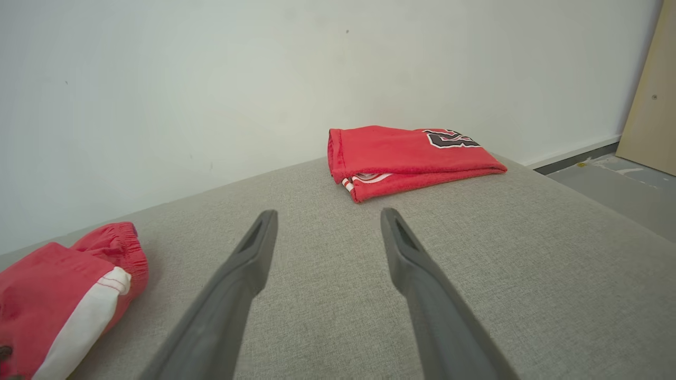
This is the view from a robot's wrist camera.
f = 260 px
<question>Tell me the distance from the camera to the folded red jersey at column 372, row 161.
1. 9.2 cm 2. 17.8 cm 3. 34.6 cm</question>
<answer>3.</answer>
